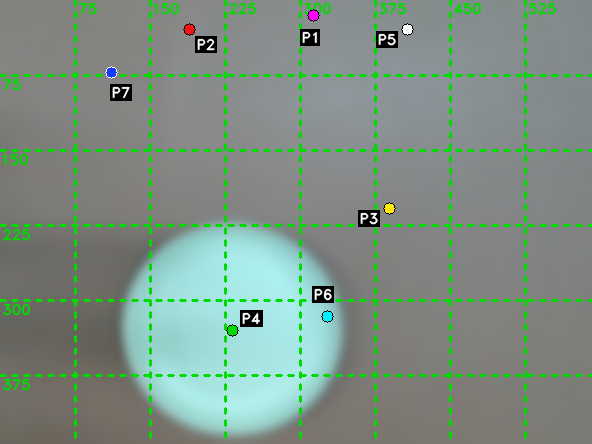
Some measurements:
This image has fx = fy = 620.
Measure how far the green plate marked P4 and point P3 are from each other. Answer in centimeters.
20.4
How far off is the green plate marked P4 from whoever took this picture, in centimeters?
63.8
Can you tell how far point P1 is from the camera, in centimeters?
61.5
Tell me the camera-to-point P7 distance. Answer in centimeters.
61.1
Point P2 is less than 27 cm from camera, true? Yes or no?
no
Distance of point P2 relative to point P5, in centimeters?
21.0
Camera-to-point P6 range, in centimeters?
63.2
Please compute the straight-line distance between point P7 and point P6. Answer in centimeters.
32.8
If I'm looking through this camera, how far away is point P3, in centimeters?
63.9
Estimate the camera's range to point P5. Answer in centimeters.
62.1
